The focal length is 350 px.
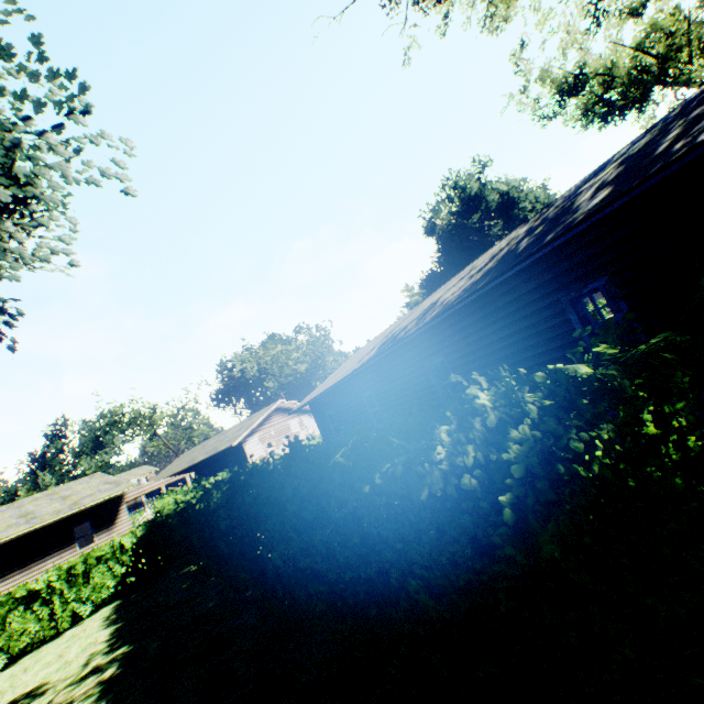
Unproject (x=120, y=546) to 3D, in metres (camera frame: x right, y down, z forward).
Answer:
(-9.98, 8.36, 15.16)

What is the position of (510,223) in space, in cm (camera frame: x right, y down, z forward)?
(2740, -2209, 6069)

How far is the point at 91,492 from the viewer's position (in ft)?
78.9

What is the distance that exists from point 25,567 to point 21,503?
19.2 feet

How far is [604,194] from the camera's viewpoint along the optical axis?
598cm

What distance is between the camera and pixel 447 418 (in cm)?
405

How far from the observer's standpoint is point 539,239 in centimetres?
704

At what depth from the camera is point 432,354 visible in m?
11.4

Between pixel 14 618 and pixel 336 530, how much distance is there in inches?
613

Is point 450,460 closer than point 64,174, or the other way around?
point 450,460

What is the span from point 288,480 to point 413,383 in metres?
8.50

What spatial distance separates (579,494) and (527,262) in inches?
223

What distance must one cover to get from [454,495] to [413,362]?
33.5ft

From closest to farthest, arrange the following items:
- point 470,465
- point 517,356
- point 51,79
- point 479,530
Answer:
point 470,465 < point 479,530 < point 517,356 < point 51,79

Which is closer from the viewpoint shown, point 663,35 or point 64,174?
point 64,174

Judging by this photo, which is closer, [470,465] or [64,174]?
[470,465]

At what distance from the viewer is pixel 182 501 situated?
36.5 ft

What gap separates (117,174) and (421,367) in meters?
11.8

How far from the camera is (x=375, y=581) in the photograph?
3697 mm

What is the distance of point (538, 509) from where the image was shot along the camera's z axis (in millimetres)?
2277

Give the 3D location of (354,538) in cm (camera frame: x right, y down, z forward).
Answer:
(3, 221, 417)

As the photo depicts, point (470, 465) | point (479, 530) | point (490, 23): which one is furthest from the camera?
point (490, 23)

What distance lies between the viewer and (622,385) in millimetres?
2068
